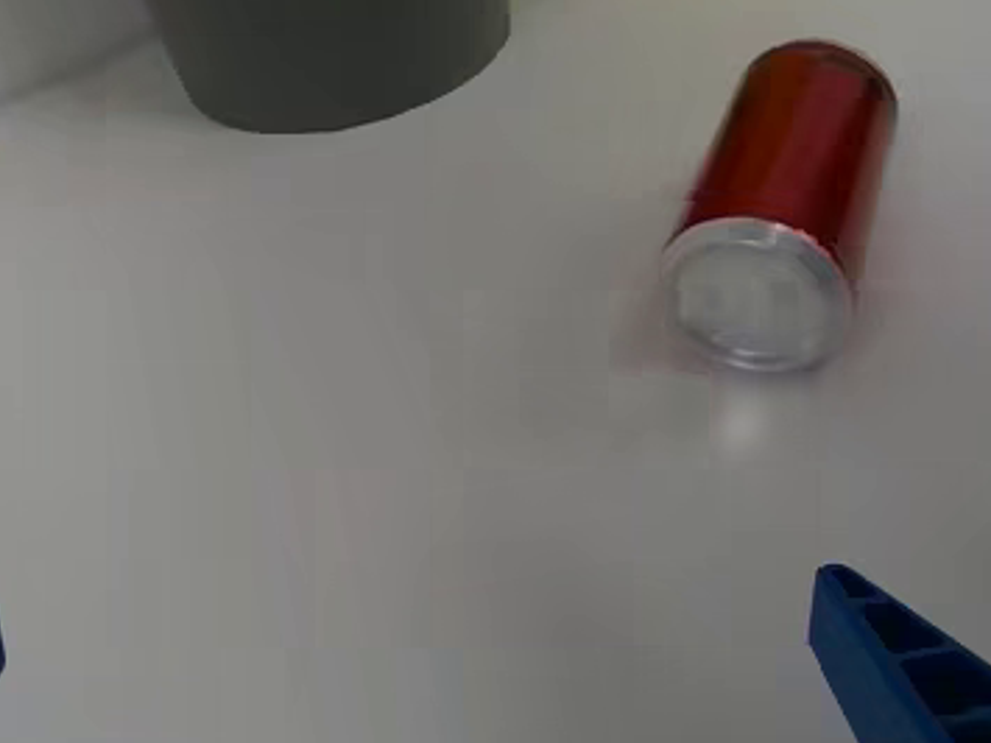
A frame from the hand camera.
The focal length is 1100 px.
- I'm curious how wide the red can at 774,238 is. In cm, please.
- 4.7 centimeters
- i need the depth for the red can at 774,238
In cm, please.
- 28.1 centimeters
